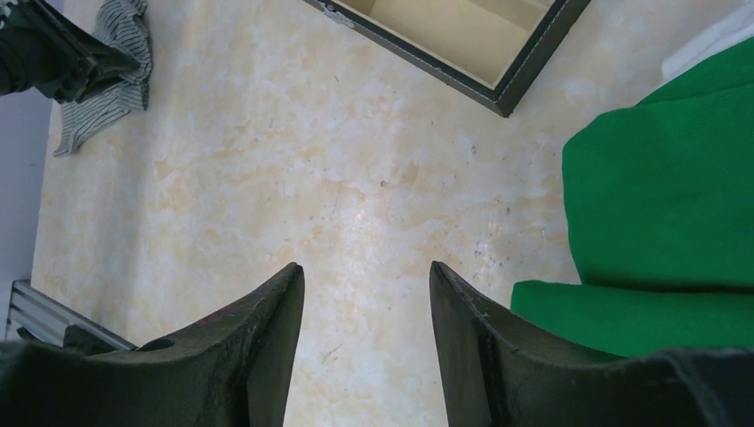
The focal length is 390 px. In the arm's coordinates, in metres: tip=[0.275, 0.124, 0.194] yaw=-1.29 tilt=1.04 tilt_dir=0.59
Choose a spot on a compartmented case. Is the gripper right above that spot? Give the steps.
Compartmented case: at (483, 44)
Where the gripper would land: (475, 261)
Error right in the picture: about 0.013 m
Error up in the picture: about 0.174 m
Picture right, in the arm's axes = (cos(yaw), sin(yaw)) = (cos(-1.29), sin(-1.29)) = (0.277, -0.961)
Picture up, in the arm's axes = (-sin(yaw), cos(yaw)) = (0.961, 0.277)
Move = error right * picture right + error up * picture up = 0.013 * (0.277, -0.961) + 0.174 * (0.961, 0.277) = (0.171, 0.036) m
Goal = tip + move = (0.275, 0.124) + (0.171, 0.036) = (0.446, 0.160) m
Length of the move = sqrt(0.171^2 + 0.036^2) = 0.175 m
Lined up (within 0.02 m)? 0.175 >= 0.02, so no
